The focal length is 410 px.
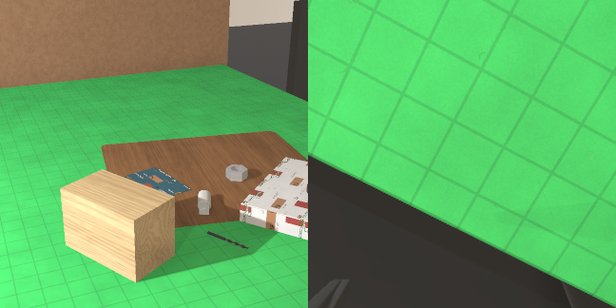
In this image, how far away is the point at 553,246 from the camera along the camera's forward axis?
0.183m

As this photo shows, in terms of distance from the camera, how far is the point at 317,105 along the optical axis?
172 millimetres

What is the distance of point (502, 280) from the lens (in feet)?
1.803

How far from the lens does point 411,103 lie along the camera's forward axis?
17.0 centimetres

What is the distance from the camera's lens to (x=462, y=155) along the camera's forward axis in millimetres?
175

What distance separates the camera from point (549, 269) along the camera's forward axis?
18.6 cm
